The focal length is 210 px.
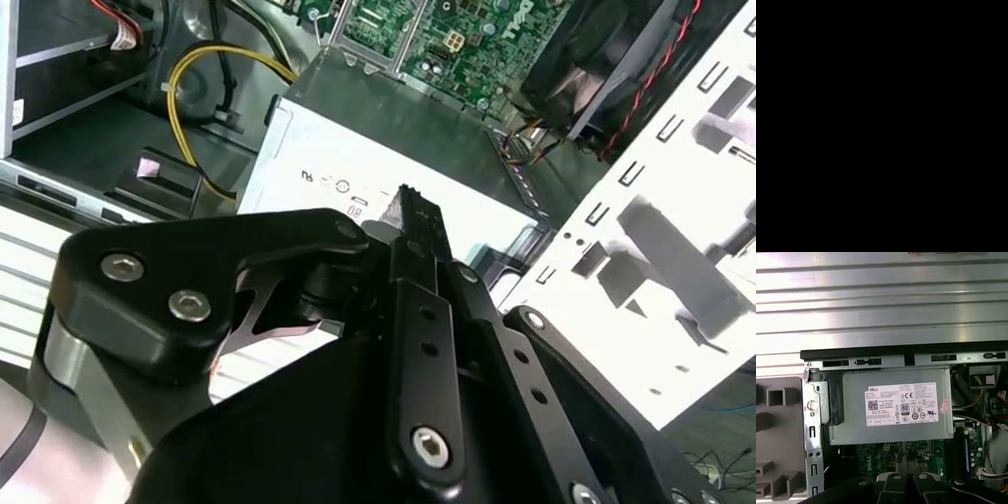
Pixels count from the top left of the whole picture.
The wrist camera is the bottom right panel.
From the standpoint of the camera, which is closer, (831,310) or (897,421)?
(897,421)

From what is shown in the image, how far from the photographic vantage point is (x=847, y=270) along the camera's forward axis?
39.7 centimetres

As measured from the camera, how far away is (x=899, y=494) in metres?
0.084

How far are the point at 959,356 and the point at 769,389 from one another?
298 millimetres

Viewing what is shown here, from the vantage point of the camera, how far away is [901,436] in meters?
0.222

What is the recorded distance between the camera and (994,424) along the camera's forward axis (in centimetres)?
32.4

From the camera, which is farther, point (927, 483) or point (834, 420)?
point (834, 420)

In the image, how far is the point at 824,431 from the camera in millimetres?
219

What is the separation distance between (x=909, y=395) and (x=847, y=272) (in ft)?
0.962

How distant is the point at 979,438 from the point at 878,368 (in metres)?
0.249

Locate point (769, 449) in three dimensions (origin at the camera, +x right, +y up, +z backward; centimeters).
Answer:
(-20.2, -12.8, -38.1)

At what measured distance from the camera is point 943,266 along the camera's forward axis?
0.390m

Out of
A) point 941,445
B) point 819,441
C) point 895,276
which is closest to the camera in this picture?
point 819,441

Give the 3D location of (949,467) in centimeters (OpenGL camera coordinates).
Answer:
(11.9, -15.5, -35.3)

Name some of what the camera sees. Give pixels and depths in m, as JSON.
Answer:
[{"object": "fixture", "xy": [757, 425], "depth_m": 0.354}]

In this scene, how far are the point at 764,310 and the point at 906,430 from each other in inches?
13.94

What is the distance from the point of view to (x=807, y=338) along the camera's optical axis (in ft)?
1.292

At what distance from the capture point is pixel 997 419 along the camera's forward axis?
31.3cm
